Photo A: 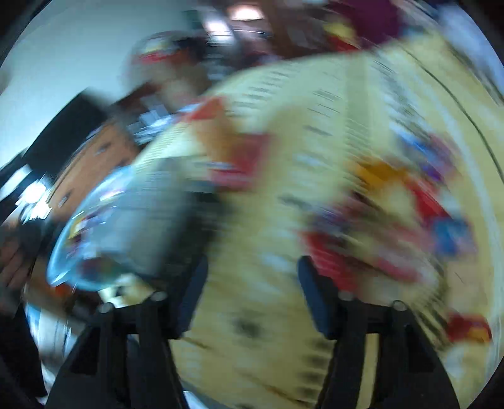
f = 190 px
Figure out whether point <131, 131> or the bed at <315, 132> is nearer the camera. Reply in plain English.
Between the bed at <315, 132> and point <131, 131>, the lens is nearest to the bed at <315, 132>.
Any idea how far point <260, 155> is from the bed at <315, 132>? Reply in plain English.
The bed at <315, 132> lies at a distance from point <260, 155> of about 5.1 in.
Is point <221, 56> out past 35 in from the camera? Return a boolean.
True
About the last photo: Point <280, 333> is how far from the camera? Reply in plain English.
Point <280, 333> is at a depth of 6.9 in.
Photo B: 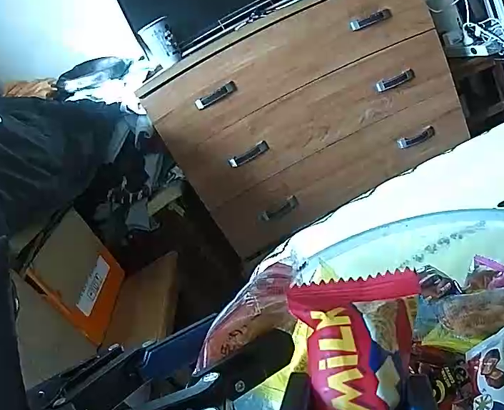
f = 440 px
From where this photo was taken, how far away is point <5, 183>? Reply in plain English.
Point <5, 183> sits 32.1 in from the camera.
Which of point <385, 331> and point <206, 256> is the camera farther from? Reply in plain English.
Of the pair point <385, 331> and point <206, 256>, the one farther out is point <206, 256>.
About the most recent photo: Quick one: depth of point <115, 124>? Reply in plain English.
Point <115, 124> sits 45.1 in from the camera.
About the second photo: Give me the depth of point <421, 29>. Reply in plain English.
The depth of point <421, 29> is 40.7 in.
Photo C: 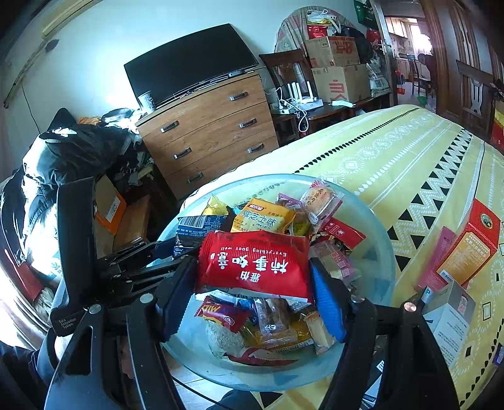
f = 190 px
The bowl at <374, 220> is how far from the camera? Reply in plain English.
The camera is separated from the bowl at <374, 220> by 8.9 in.
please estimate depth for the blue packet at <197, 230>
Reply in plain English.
As far as I can tell, the blue packet at <197, 230> is 7.4 in from the camera.
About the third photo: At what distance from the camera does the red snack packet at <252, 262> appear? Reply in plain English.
Looking through the camera, the red snack packet at <252, 262> is about 4.0 in away.
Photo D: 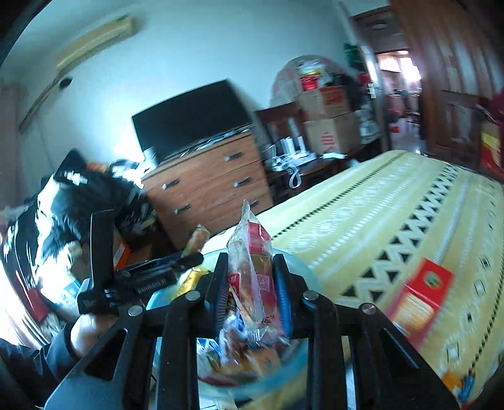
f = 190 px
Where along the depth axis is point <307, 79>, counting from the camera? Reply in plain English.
The z-distance from the camera to point <307, 79> is 55.8 in.
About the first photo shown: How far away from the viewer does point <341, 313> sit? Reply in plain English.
The distance between the lens and point <341, 313> is 2.7 in.
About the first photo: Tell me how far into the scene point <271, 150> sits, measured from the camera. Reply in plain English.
Along the camera's viewing axis, point <271, 150> is 15.5 in out.
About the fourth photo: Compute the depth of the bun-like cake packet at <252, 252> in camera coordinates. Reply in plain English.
As far as I can tell, the bun-like cake packet at <252, 252> is 4.6 in from the camera.
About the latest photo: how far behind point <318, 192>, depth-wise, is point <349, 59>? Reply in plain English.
The additional distance from the camera to point <349, 59>, beyond point <318, 192>, is 34.7 in.
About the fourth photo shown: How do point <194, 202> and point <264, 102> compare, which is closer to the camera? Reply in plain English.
Between point <264, 102> and point <194, 202>, the nearer to the camera turns out to be point <194, 202>.
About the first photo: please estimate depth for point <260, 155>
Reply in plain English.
The estimated depth of point <260, 155> from the camera is 15.0 in.
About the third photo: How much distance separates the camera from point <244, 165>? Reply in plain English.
Seen from the camera, point <244, 165> lies at a depth of 25.0 in.
